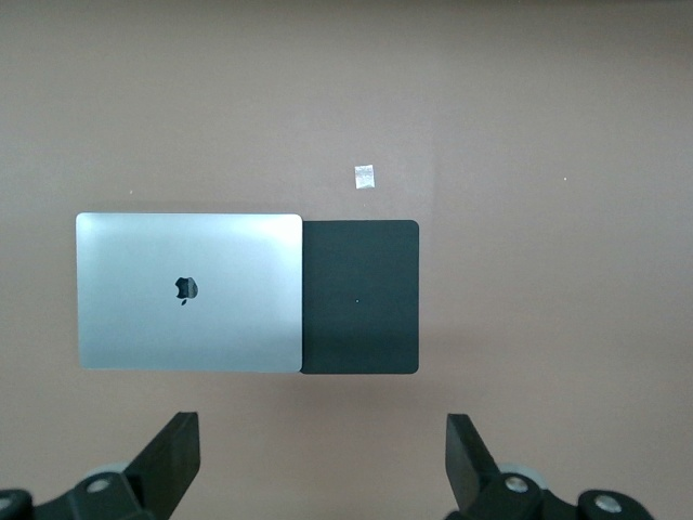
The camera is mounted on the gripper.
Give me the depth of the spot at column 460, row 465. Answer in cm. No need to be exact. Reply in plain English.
Close to 13 cm.
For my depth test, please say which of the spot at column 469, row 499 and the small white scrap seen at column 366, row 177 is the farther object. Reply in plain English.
The small white scrap seen at column 366, row 177, by depth.
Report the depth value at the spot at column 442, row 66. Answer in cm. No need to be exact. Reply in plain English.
About 54 cm.
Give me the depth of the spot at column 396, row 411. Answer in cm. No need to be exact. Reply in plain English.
Its depth is about 57 cm.
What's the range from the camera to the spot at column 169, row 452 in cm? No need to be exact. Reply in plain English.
Depth: 13 cm.
